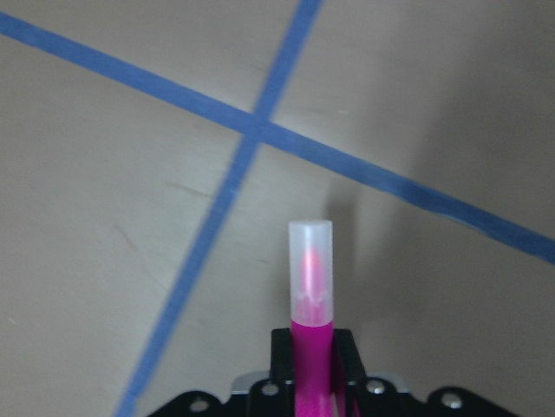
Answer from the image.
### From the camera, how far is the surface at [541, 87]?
0.173 m

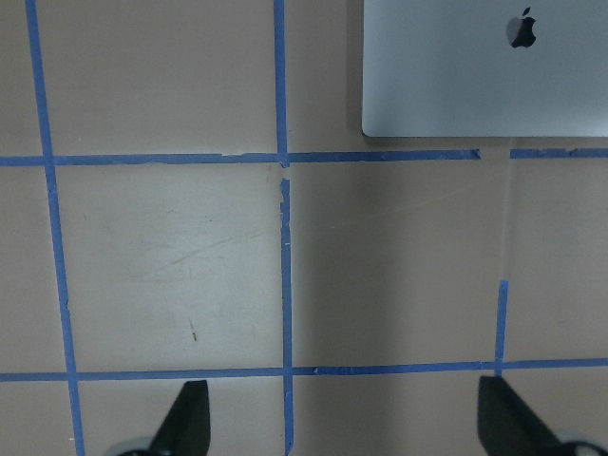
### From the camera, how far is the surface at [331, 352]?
0.501 m

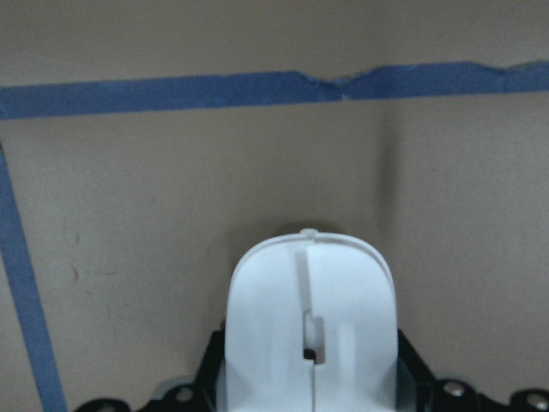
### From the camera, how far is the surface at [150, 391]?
0.161 m

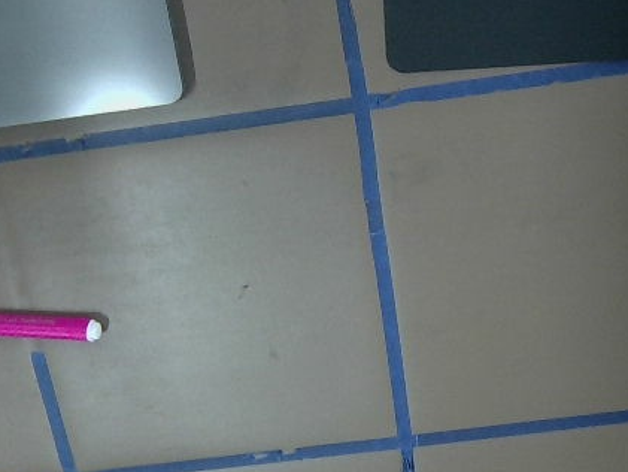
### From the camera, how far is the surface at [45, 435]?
0.519 m

